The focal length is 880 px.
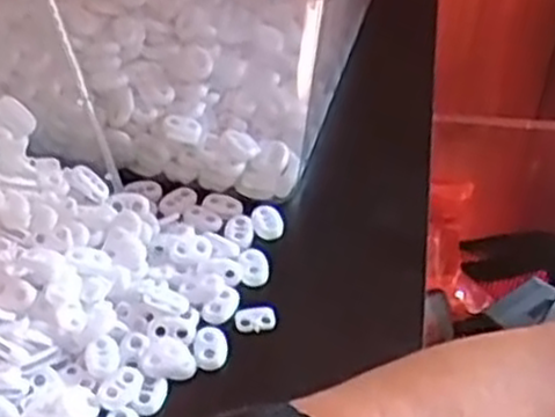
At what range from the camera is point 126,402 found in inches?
15.02

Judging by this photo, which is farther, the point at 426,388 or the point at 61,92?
the point at 61,92

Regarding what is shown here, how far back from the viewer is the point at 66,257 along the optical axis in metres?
0.410

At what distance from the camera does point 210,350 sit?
40.2cm

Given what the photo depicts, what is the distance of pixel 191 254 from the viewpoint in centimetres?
43.9

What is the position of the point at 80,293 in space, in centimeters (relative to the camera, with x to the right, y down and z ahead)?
(-9.1, 3.9, 40.4)

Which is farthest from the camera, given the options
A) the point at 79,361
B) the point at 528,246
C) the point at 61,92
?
the point at 528,246

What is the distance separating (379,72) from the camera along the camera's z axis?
558mm

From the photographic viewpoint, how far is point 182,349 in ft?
1.306

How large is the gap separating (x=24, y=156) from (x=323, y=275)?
0.161 metres

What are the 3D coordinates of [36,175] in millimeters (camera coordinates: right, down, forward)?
(-119, -16, 432)

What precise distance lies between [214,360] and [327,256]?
93 mm

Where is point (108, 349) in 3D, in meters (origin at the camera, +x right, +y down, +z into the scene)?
(-0.077, 0.064, 0.398)

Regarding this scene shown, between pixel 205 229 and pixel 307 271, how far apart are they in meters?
0.058

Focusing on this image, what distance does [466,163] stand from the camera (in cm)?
92.4

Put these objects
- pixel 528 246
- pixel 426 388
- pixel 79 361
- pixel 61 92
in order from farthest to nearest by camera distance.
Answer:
pixel 528 246
pixel 61 92
pixel 79 361
pixel 426 388

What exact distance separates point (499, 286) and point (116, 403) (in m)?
0.506

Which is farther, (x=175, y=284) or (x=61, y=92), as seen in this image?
(x=61, y=92)

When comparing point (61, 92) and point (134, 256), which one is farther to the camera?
point (61, 92)

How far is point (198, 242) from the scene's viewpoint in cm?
44.3

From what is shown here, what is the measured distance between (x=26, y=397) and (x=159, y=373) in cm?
5.9

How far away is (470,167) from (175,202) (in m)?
0.515

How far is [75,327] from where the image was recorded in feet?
1.290
